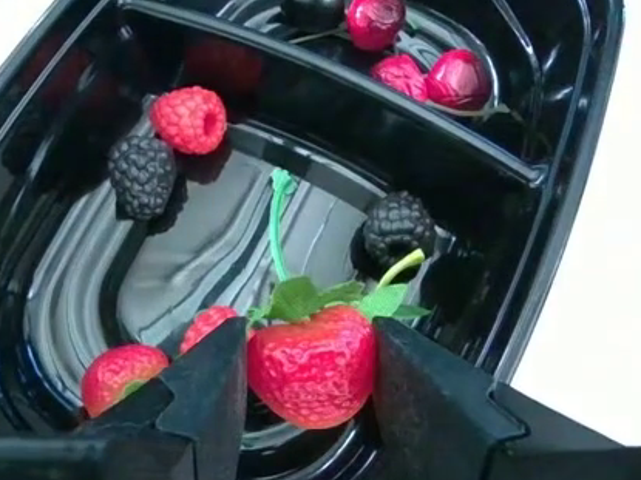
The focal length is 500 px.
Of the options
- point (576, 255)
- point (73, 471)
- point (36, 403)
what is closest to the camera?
point (73, 471)

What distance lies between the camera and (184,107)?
0.165 m

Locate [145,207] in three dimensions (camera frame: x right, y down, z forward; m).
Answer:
(-0.059, -0.011, 0.163)

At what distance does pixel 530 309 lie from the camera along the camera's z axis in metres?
0.127

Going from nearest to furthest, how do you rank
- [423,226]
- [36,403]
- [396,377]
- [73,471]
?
[73,471] → [396,377] → [36,403] → [423,226]

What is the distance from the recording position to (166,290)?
0.162 meters

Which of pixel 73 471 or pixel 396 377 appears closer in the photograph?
pixel 73 471

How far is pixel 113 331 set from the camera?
15.4 centimetres

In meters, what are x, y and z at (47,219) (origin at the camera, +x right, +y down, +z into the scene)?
(-0.089, -0.007, 0.153)

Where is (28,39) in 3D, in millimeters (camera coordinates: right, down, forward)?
(-86, -59, 139)

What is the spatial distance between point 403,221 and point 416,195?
0.067ft

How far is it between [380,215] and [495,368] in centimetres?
6.2

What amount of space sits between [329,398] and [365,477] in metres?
0.045

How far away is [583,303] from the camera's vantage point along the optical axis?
0.590 feet

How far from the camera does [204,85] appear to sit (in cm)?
17.9

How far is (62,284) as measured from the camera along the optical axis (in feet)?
0.504

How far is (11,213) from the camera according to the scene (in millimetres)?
141

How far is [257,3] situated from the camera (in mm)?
204

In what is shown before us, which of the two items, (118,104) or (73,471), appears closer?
(73,471)

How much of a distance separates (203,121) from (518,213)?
0.338 ft

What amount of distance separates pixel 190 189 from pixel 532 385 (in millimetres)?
132

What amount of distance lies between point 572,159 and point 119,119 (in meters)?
0.142

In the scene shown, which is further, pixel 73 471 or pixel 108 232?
pixel 108 232
